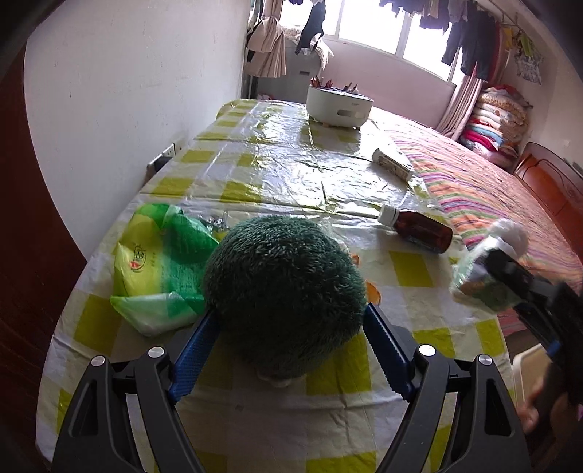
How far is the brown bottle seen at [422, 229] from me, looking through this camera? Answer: around 27.0 cm
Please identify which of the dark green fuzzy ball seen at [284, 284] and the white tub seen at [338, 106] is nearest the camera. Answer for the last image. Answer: the dark green fuzzy ball
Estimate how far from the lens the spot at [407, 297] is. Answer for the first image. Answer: around 22.3 cm
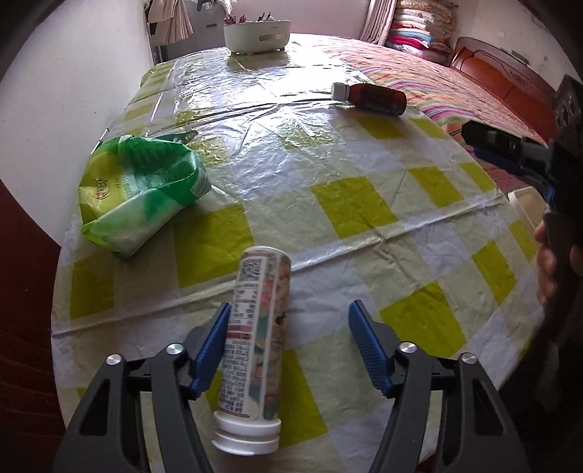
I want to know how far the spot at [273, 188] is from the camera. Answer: around 17.7 cm
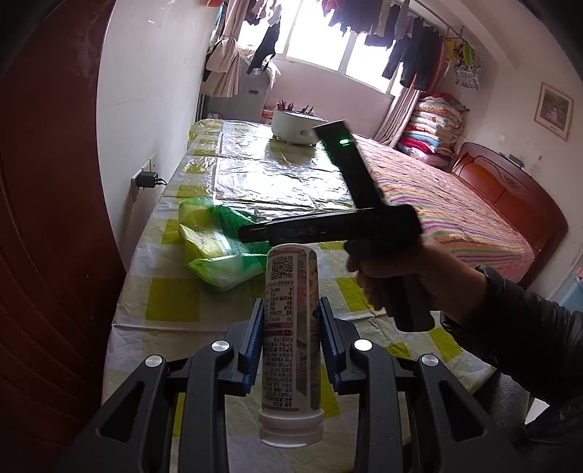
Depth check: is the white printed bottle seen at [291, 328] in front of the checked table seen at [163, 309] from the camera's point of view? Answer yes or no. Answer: yes
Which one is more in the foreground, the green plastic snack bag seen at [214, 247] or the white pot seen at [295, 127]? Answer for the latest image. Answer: the green plastic snack bag
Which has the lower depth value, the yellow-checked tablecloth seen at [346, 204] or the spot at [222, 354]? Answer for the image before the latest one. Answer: the spot at [222, 354]
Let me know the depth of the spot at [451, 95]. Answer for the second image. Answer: around 42.5 cm
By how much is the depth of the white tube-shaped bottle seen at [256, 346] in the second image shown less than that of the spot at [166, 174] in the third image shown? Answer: 85.0 cm
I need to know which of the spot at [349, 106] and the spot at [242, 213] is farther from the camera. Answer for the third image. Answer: the spot at [349, 106]
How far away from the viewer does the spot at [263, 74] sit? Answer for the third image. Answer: around 157.1 cm
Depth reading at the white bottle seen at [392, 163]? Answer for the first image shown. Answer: around 44.0 cm
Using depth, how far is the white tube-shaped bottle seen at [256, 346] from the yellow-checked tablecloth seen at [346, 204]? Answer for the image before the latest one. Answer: around 12.6 cm
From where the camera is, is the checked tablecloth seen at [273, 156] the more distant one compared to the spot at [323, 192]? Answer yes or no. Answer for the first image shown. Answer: yes
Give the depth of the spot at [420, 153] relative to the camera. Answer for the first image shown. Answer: around 63.8 cm
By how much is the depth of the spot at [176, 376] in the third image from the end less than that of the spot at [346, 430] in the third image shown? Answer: 8.0 cm
